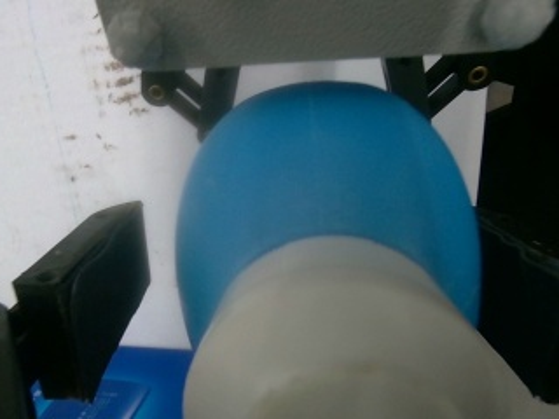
In the actual world, the blue shoulder located at <325, 164> is how far from the point at <441, 208>?
=> 2.5 centimeters.
Give me the range from the camera to the blue shoulder located at <325, 164>.
A: 4.6 centimeters
B: 7.2 centimeters
C: 2.9 centimeters
=> B
How far does the cap located at <343, 348> lie from the point of view of this shot?
A: 9.7 centimeters
B: 4.7 centimeters
C: 19.9 centimeters
D: 40.9 centimeters
=> B
Say whether the point at <142, 131> is located less than 17 centimeters from the camera that shot this.
A: No
B: Yes
=> A
I'd like the distance from the camera to the point at <48, 362>.
A: 7.0 centimeters
B: 3.4 centimeters
C: 4.9 centimeters
D: 2.4 centimeters
=> A
What depth does the camera see the point at <227, 91> at?
A: 5.9 centimeters
B: 12.1 centimeters
=> B
How far is the cap located at <343, 348> away from the point at <131, 110>?
A: 26.1 centimeters
B: 16.3 centimeters
=> A
For this image, determine the depth of the point at <46, 384>.
A: 5.0 centimeters
B: 10.3 centimeters
C: 7.2 centimeters
D: 14.9 centimeters
=> C
